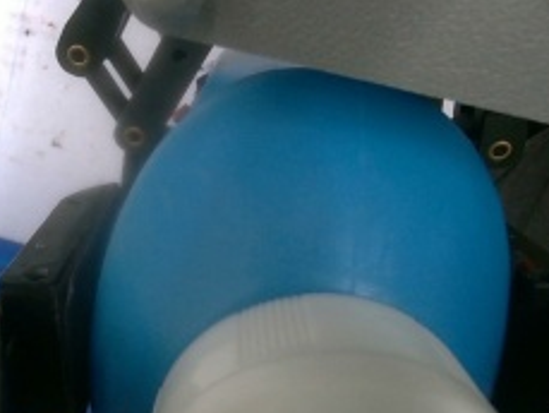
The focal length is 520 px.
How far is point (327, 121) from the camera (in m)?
0.075
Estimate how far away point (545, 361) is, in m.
0.080
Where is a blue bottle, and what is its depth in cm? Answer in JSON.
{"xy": [315, 190], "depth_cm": 7.1}
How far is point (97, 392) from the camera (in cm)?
8.2
